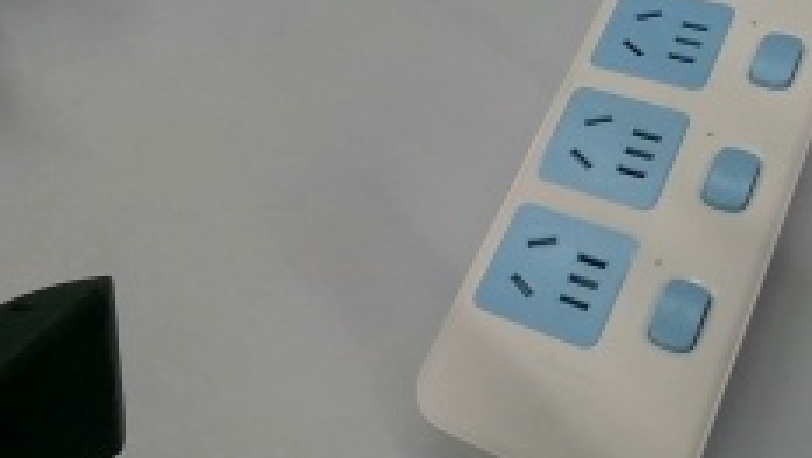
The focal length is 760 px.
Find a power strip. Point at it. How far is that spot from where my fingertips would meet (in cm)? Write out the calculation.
Where the fingertips would meet: at (465, 288), depth ≈ 11.2 cm
Power strip: at (635, 235), depth ≈ 20.1 cm
Forward = object depth − fingertip depth = 20.1 − 11.2 = 8.9 cm
Right of the fingertips ≈ 5.2 cm
Down from the fingertips ≈ -0.9 cm
Straight-line distance = √(forward² + right² + down²) = √(8.9² + 5.2² + (-0.9)²) = 10.3 cm
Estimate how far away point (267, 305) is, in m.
0.249
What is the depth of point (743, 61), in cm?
21.8
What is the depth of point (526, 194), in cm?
21.4
